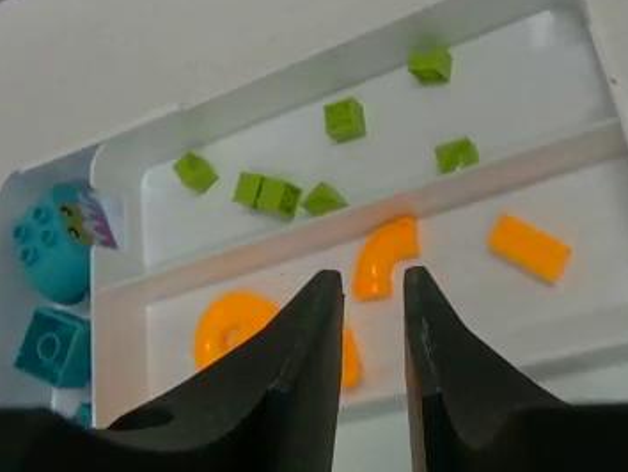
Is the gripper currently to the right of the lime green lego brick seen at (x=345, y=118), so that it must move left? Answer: yes
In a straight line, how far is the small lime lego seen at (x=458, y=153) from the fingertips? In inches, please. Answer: approximately 6.8 in
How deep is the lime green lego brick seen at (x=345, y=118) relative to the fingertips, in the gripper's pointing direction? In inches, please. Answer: approximately 6.5 in
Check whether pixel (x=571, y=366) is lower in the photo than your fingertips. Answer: yes
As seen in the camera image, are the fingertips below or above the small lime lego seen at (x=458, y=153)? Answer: below
